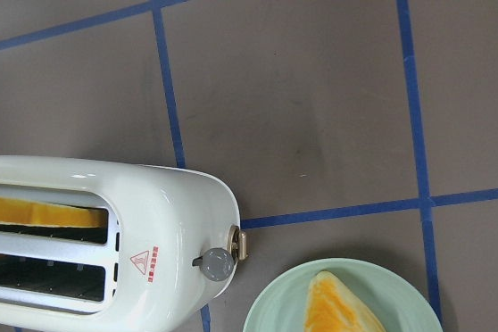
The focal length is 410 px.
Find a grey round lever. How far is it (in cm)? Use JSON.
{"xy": [216, 262], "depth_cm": 29.0}
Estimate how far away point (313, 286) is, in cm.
40.0
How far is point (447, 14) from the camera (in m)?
0.371
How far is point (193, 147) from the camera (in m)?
0.434
